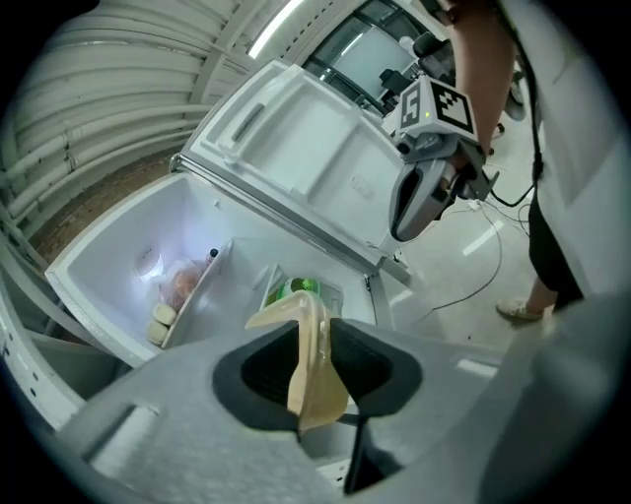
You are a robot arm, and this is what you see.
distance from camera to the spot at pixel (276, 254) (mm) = 549
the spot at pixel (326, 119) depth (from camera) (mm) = 385
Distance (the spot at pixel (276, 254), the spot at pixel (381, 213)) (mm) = 421
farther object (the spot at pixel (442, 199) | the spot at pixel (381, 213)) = spot at pixel (381, 213)
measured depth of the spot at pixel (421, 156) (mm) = 143
